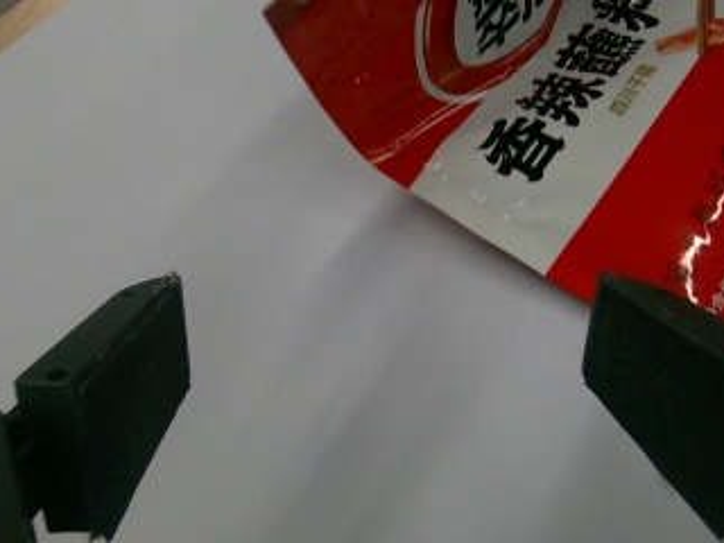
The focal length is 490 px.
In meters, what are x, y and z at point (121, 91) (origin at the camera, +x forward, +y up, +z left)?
(0.273, 0.104, 0.139)

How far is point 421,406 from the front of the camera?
168 mm

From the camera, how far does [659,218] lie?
0.180 m

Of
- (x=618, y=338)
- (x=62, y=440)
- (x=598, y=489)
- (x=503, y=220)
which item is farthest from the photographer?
(x=503, y=220)

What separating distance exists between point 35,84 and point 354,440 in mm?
288

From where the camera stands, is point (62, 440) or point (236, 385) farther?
point (236, 385)

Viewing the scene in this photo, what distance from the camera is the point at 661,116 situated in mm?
198

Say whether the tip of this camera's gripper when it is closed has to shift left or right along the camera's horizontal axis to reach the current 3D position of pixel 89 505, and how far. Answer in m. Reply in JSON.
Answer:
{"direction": "left", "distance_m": 0.039}

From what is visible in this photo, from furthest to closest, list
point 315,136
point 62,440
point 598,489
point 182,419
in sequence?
1. point 315,136
2. point 182,419
3. point 598,489
4. point 62,440

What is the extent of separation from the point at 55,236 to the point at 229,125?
0.100 metres

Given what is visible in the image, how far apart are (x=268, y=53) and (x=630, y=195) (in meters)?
0.199

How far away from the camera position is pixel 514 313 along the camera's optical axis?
181mm

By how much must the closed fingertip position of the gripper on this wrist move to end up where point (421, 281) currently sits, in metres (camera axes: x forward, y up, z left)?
(0.078, 0.004, -0.020)

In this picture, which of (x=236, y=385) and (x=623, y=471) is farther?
(x=236, y=385)

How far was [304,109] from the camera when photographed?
9.71 inches

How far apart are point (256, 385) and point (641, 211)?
0.153 m

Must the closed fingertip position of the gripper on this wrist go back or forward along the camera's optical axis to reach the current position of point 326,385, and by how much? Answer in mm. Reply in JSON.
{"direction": "forward", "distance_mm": 62}

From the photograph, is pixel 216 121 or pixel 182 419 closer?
pixel 182 419

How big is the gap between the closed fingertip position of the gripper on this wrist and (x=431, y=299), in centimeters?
7.7

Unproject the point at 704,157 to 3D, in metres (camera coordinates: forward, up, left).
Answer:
(0.186, 0.042, -0.125)

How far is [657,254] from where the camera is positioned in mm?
174

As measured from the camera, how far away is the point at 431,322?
0.183m

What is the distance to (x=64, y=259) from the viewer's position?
8.58 inches

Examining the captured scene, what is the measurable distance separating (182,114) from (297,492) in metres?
0.199

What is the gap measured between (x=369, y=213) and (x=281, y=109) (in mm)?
83

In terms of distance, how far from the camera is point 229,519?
0.516ft

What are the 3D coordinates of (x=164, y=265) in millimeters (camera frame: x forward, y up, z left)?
(209, 3, 87)
